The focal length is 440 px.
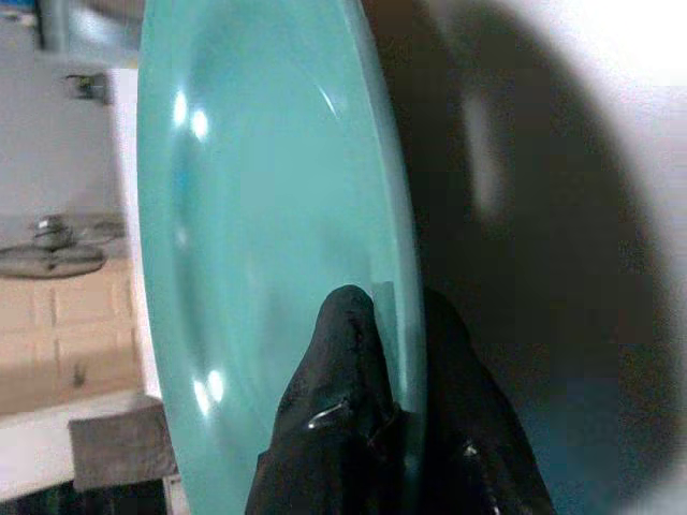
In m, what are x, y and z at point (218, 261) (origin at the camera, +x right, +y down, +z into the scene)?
(-0.057, 0.004, 0.197)

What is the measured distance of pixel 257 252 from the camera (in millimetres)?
165

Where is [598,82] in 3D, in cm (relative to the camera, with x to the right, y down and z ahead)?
(4.4, -3.0, 7.5)

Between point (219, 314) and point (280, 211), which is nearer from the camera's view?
point (280, 211)

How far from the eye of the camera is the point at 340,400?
6.2 cm

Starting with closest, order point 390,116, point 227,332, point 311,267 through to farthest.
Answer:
point 390,116, point 311,267, point 227,332

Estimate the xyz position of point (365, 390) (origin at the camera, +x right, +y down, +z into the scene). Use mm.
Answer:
(3, 20, 63)

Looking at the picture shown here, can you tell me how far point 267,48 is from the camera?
0.125 meters

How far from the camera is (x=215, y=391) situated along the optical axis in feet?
0.661

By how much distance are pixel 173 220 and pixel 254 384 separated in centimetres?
8.9

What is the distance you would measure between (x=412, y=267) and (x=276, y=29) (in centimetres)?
8.7

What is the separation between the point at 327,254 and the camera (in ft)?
0.403

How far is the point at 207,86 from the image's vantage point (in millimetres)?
166

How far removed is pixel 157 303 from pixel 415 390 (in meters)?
0.186

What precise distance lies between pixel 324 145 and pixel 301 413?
7.2 centimetres

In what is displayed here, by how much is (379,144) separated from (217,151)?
13.3 centimetres

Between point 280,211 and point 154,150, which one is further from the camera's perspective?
point 154,150

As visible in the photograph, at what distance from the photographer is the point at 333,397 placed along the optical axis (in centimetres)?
6.2

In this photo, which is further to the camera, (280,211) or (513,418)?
(280,211)

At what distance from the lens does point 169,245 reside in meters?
0.214

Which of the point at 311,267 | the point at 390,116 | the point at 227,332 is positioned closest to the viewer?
the point at 390,116

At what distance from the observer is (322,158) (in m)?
0.115
